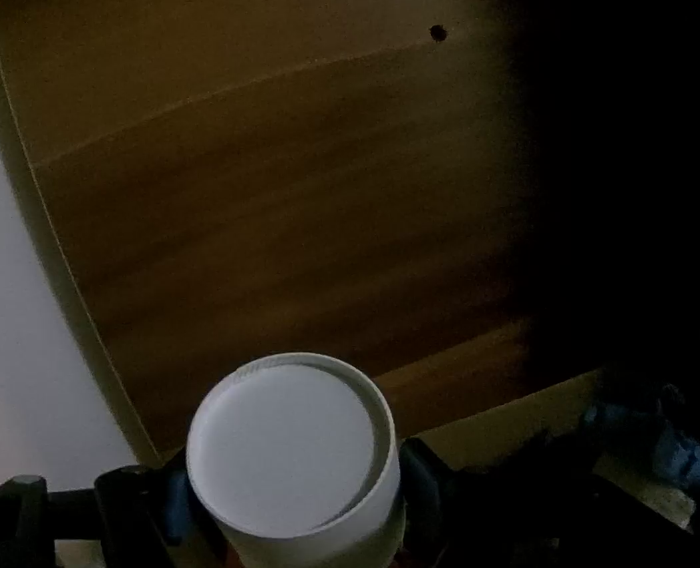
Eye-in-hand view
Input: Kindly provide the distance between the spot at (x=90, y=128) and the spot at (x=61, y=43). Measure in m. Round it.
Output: 0.04 metres
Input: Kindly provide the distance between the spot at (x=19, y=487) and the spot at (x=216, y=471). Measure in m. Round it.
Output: 0.05 metres
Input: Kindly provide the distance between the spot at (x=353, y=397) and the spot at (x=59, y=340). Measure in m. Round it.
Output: 0.16 metres
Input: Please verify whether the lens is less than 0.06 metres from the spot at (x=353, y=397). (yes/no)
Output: no
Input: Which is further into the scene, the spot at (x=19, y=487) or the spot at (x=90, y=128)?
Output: the spot at (x=90, y=128)
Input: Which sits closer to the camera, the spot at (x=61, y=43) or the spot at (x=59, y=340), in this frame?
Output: the spot at (x=61, y=43)
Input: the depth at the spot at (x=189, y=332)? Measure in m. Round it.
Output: 0.21 metres
